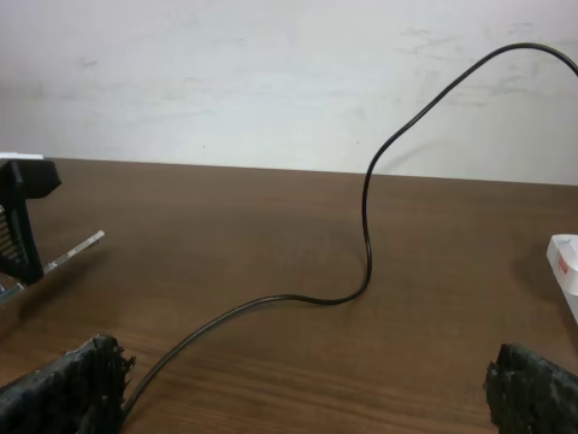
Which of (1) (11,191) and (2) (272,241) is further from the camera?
(2) (272,241)

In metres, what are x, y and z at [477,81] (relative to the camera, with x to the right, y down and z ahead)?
(0.258, -0.185, 0.517)

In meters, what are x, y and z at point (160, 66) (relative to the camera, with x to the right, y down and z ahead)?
(-0.204, -0.240, 0.634)

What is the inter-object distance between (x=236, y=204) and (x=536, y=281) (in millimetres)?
378

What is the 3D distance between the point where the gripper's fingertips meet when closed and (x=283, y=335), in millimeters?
246

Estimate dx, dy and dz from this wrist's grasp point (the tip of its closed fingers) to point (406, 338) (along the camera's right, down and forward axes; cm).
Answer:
(9.2, 6.6, 22.4)

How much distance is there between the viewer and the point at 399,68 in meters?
0.536

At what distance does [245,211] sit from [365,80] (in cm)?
25.5

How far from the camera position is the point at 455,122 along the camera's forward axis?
0.550m

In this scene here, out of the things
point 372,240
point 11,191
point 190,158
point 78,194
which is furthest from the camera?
point 190,158

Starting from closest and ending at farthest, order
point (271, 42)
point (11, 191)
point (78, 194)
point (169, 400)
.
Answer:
1. point (169, 400)
2. point (11, 191)
3. point (271, 42)
4. point (78, 194)

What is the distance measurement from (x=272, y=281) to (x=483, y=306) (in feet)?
0.658

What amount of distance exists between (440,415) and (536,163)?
44.1 cm

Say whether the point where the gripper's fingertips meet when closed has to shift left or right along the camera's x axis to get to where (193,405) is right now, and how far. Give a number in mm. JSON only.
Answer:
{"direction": "left", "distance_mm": 73}

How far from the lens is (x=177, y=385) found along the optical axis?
297 millimetres

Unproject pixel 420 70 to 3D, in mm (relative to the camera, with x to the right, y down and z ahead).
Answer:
(183, -203, 530)

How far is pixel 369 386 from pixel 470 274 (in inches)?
6.91

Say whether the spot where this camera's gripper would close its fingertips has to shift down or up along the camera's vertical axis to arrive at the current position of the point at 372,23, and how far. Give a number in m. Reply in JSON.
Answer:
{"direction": "up", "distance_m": 0.296}

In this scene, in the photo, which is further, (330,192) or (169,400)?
(330,192)

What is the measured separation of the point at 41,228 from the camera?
531 mm

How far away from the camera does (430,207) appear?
511mm

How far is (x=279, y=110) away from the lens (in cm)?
61.3

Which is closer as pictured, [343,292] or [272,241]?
[343,292]

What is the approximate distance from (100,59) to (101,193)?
8.92 inches

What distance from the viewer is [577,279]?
0.300 m

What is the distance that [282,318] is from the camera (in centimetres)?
35.0

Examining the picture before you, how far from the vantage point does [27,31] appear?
67.1 cm
